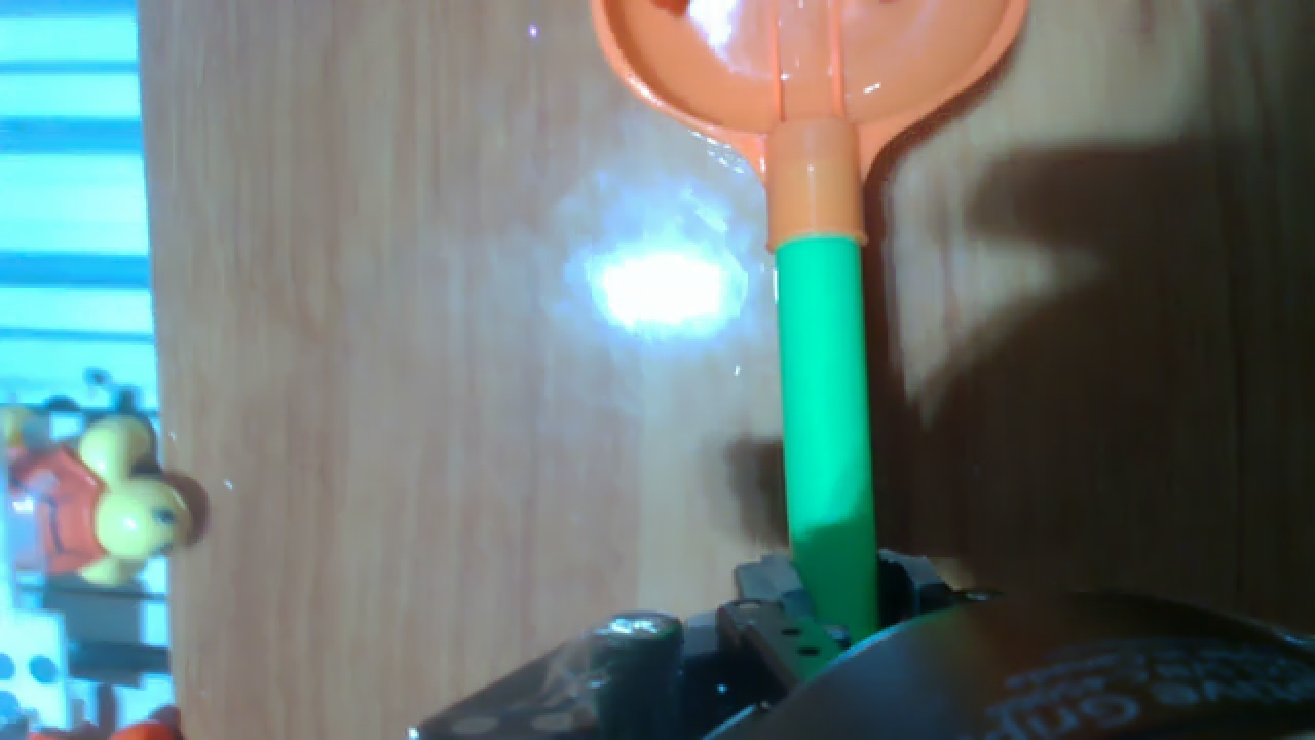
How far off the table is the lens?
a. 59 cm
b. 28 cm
b. 28 cm
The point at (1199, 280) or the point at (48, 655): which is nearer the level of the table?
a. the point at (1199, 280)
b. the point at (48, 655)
a. the point at (1199, 280)
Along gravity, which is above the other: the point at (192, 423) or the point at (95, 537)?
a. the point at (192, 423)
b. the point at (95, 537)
b. the point at (95, 537)
